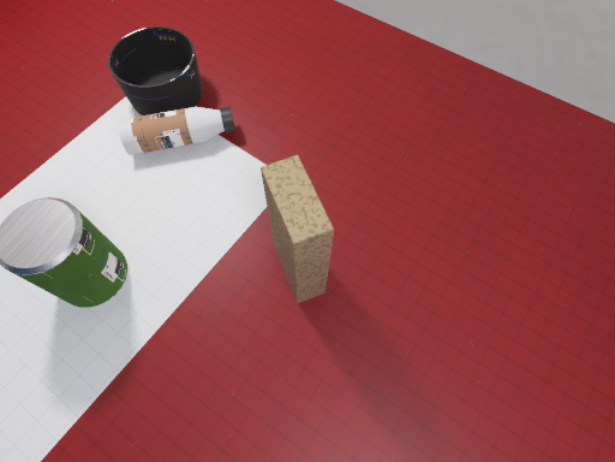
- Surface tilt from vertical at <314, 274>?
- 0°.
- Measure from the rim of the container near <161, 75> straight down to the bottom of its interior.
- 60mm.
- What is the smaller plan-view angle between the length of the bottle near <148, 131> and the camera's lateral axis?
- 13°.
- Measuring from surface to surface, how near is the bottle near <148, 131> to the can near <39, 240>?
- 115mm.
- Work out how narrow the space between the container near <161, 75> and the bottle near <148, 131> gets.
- 13mm.
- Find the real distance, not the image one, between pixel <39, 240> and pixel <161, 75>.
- 325mm.
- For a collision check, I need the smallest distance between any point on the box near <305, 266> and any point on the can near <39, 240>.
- 162mm.
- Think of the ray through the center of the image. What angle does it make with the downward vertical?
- 26°.
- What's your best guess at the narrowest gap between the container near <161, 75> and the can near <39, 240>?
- 180mm.
